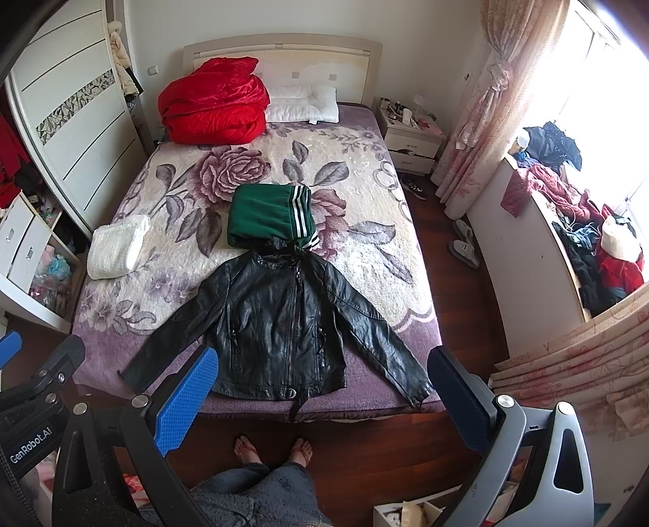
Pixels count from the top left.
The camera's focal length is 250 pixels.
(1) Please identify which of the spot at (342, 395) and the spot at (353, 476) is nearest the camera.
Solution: The spot at (342, 395), by the look of it.
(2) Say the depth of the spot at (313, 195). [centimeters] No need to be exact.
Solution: 98 centimetres or so.
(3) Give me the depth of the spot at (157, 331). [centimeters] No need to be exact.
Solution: About 67 centimetres.
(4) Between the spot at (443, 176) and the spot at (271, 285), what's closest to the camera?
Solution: That would be the spot at (271, 285).
